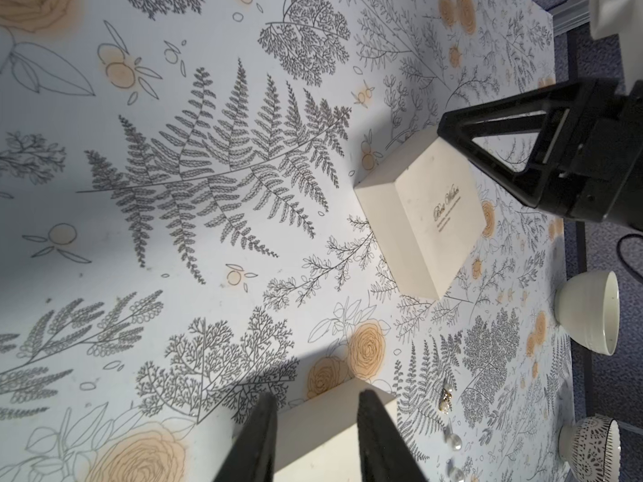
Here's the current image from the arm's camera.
The scene depth at the point at x=502, y=456 is 0.381 m.
The scene depth at the point at x=119, y=120 is 0.128 m.
The scene depth at the point at x=397, y=440 is 0.075 m.
